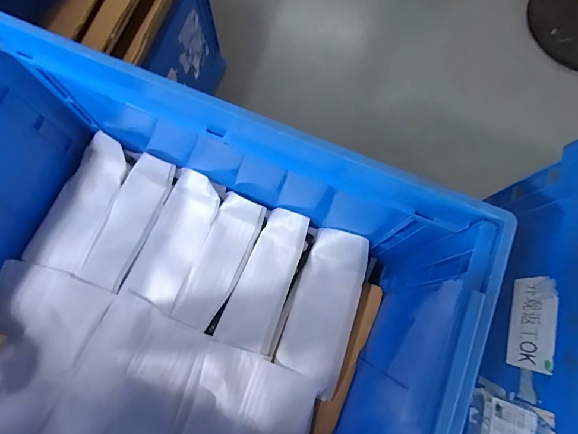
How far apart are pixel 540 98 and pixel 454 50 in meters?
0.44

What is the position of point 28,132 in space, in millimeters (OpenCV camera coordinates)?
(-374, -121, 519)

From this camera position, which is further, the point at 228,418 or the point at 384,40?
the point at 384,40

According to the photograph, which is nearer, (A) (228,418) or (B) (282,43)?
(A) (228,418)

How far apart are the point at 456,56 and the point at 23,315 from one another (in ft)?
6.17

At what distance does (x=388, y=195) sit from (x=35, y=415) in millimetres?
572

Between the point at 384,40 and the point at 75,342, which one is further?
the point at 384,40

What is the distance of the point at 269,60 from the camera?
1.79 m

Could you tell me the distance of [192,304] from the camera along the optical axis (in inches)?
22.89

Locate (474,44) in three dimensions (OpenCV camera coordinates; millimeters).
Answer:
(841, -780, 1635)

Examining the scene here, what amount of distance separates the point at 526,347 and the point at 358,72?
1.67 meters

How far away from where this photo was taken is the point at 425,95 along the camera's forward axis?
6.008ft

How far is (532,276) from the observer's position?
443 millimetres

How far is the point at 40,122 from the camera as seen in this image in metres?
0.53

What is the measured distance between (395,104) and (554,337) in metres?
1.70

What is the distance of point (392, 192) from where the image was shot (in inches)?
14.32

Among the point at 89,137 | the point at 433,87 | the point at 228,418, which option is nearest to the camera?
the point at 228,418

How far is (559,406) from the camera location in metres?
0.36

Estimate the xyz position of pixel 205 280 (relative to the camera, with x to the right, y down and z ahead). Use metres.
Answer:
(-0.137, 0.104, 0.590)

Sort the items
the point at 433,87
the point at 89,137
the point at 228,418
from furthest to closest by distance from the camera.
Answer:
the point at 433,87
the point at 89,137
the point at 228,418

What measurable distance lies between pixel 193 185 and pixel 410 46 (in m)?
1.53

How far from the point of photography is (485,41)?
1.62 metres

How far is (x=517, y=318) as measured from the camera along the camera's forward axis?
446 mm
